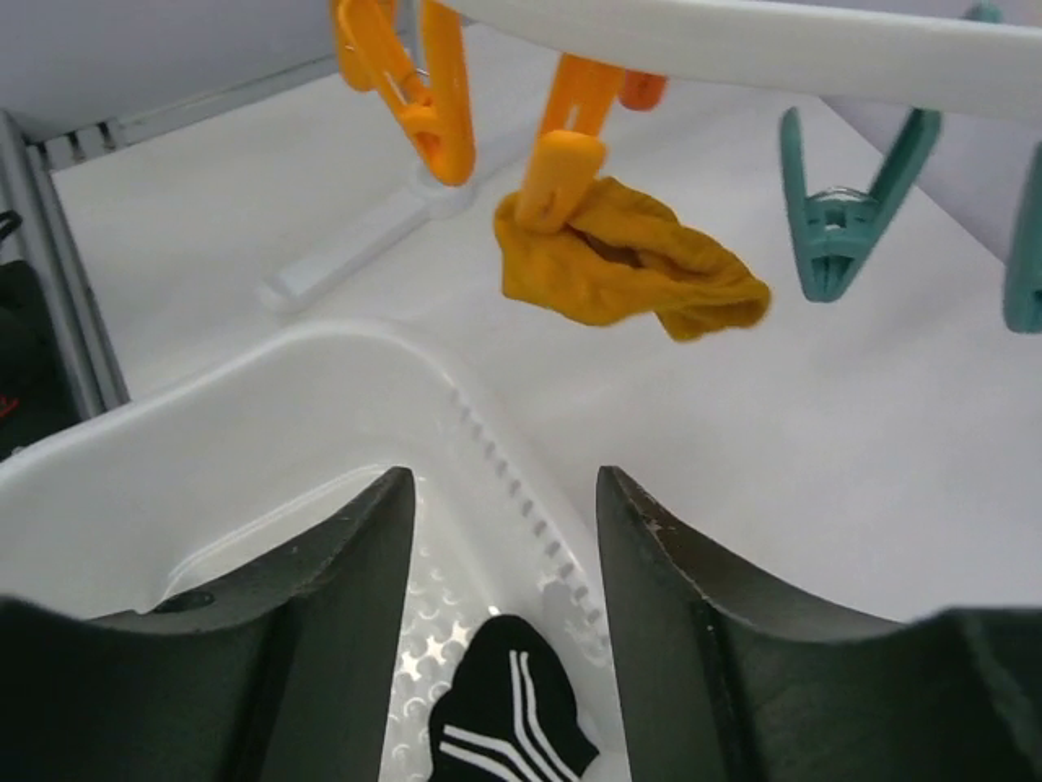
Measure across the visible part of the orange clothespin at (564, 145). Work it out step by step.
Physical size: about 1.9 cm
Opposite edges: (537, 137), (604, 158)
Apparent size = sqrt((604 - 537)^2 + (158 - 137)^2) = 70 px
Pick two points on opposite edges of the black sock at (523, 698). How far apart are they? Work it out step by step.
Physical size: about 8.0 cm
Opposite edges: (442, 698), (573, 698)
Apparent size = 573 - 442 = 131 px
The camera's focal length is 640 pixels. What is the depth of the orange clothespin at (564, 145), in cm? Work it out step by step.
Depth = focal length * physical size / apparent size = 640 * 1.9 / 70 = 17.4 cm
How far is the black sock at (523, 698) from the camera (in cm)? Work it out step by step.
Depth = focal length * physical size / apparent size = 640 * 8.0 / 131 = 39.1 cm
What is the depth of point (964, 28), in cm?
11.3
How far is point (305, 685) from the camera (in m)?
0.070
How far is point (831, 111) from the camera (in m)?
0.638
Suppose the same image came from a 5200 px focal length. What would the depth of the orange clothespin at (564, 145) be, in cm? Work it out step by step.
Depth = focal length * physical size / apparent size = 5200 * 1.9 / 70 = 141.1 cm
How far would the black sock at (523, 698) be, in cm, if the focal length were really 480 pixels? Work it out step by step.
Depth = focal length * physical size / apparent size = 480 * 8.0 / 131 = 29.3 cm
